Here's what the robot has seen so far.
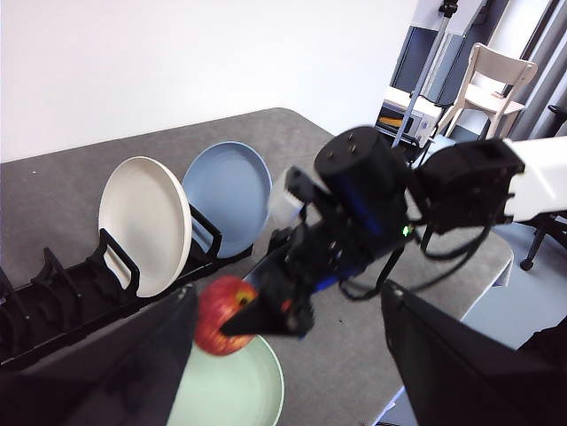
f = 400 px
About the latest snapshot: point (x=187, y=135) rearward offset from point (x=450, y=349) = 92.8 cm
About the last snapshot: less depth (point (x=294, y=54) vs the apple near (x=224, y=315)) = The apple near (x=224, y=315)
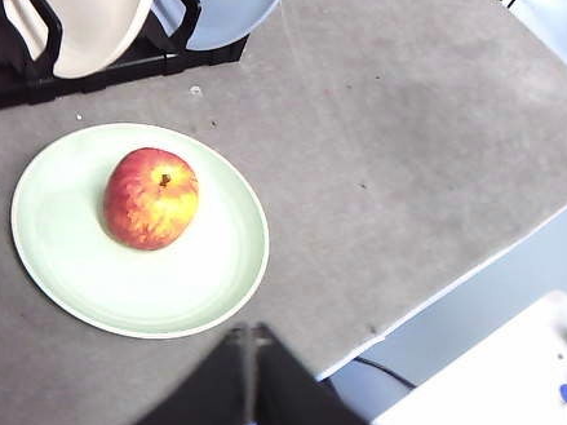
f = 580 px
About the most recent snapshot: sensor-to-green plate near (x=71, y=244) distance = 44.4 cm
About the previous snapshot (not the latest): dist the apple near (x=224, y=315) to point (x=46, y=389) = 32.6 cm
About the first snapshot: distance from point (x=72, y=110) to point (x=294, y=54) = 64.1 cm
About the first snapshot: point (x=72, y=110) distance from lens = 82.6 cm
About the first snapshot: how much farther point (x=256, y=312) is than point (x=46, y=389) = 29.5 cm
